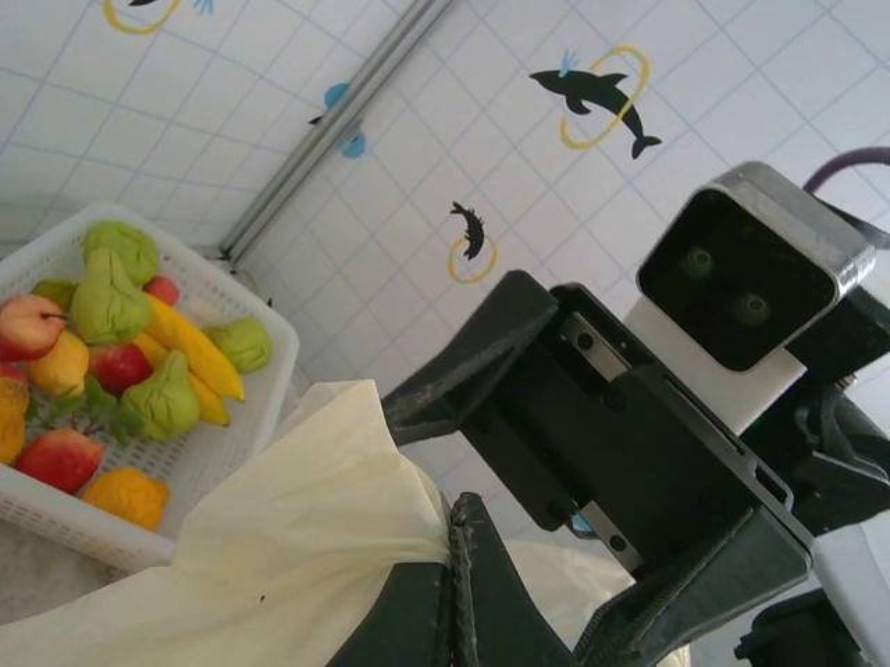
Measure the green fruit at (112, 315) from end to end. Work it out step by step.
True size ≈ 7.2 cm
Opposite edges: (85, 276), (131, 341)
Size in pixels = sqrt((131 - 85)^2 + (341 - 276)^2) = 80 px
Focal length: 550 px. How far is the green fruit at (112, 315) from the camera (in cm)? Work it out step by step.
Depth = focal length * true size / size in pixels = 550 * 7.2 / 80 = 49.5 cm
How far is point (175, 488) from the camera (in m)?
0.53
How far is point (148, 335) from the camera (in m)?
0.59
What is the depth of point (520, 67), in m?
0.72
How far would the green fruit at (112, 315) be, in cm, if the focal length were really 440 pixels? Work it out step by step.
Depth = focal length * true size / size in pixels = 440 * 7.2 / 80 = 39.6 cm
